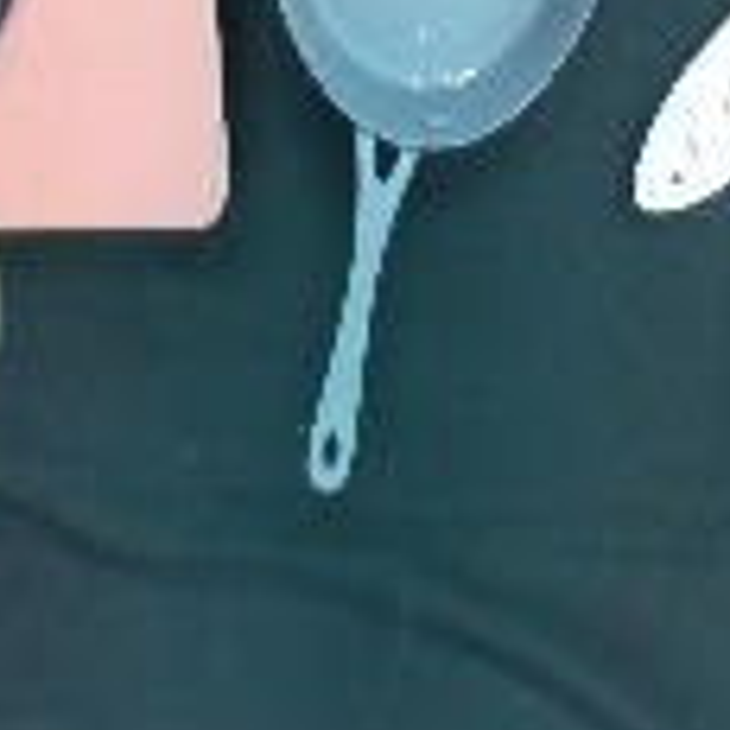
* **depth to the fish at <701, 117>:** 29.6 cm
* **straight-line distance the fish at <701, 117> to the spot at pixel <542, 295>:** 7.6 cm
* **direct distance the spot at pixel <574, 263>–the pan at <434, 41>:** 9.0 cm
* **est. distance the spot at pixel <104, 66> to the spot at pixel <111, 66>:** 0.2 cm
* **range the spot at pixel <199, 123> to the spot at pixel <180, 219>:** 2.7 cm
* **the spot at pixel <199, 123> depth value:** 27.1 cm
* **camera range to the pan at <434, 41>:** 29.0 cm
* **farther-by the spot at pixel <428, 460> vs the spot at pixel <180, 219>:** 6.5 cm
